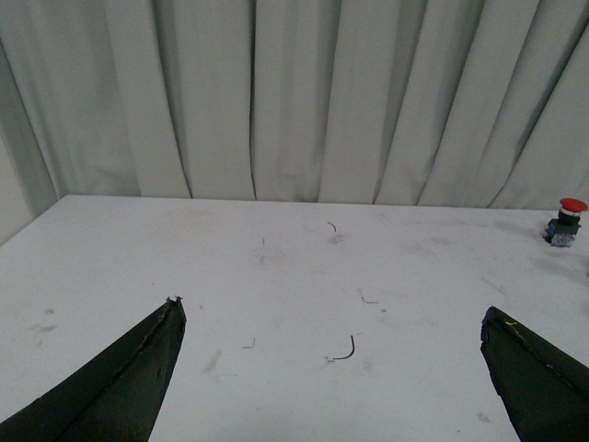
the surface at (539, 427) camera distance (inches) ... 3.1
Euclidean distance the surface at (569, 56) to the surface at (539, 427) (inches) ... 26.0
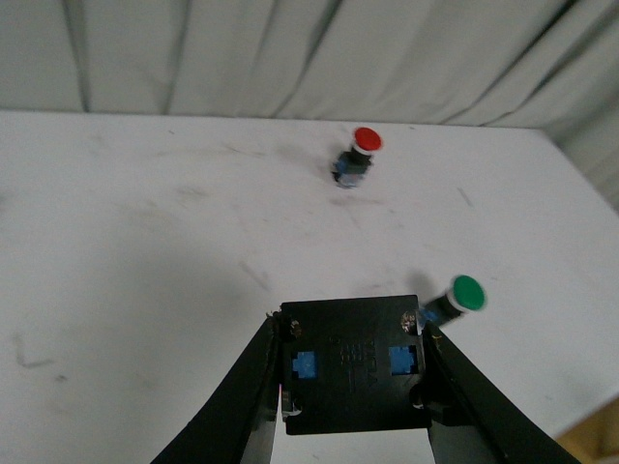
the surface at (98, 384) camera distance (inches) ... 11.2
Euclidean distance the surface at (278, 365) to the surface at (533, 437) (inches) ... 1.9
